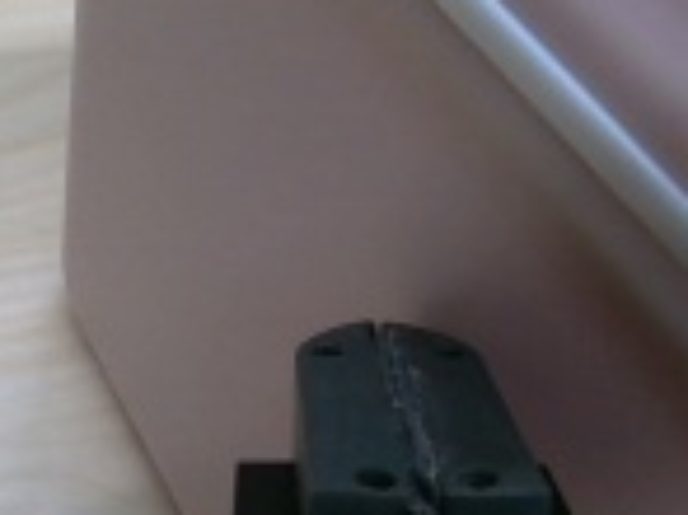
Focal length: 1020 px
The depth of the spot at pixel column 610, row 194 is 8.3 centimeters.
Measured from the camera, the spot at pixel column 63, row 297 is 21.7 centimeters away.
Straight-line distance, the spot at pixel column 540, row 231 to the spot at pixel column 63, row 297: 14.9 centimeters.
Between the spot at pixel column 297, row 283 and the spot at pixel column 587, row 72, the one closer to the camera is the spot at pixel column 587, row 72.
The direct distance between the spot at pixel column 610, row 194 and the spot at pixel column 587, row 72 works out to 1.0 centimeters.
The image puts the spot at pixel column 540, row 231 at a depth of 9.0 centimeters.
